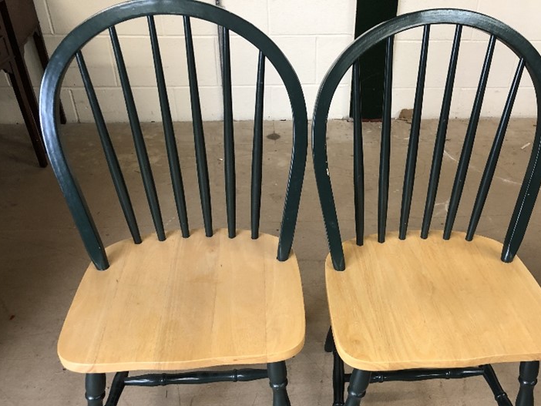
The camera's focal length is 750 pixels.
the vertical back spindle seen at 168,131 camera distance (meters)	1.49
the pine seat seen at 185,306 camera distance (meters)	1.45
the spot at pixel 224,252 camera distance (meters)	1.58
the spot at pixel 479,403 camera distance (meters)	1.86
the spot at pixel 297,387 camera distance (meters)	1.89
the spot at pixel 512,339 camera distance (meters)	1.40
